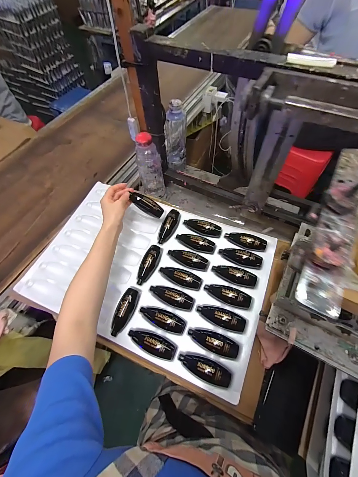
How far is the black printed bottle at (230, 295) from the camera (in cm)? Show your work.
Endpoints: (204, 286), (251, 303)
Physical size ≈ 10.8 cm
Size in the image = √((251 − 204)² + (303 − 286)²) = 50 px
Focal length ≈ 210 px
Depth = focal length × physical size ÷ size in the image = 210 × 10.8 ÷ 50 = 45.4 cm
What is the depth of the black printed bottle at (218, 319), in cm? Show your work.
Endpoints: (196, 308), (245, 326)
Physical size ≈ 10.8 cm
Size in the image = √((245 − 196)² + (326 − 308)²) = 52 px
Depth = focal length × physical size ÷ size in the image = 210 × 10.8 ÷ 52 = 43.6 cm
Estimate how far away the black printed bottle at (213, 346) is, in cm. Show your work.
Endpoints: (188, 330), (238, 353)
Physical size ≈ 10.9 cm
Size in the image = √((238 − 188)² + (353 − 330)²) = 55 px
Depth = focal length × physical size ÷ size in the image = 210 × 10.9 ÷ 55 = 41.6 cm
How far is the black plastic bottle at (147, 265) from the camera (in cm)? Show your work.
Endpoints: (158, 245), (138, 285)
Physical size ≈ 10.5 cm
Size in the image = √((158 − 138)² + (285 − 245)²) = 45 px
Depth = focal length × physical size ÷ size in the image = 210 × 10.5 ÷ 45 = 49.0 cm
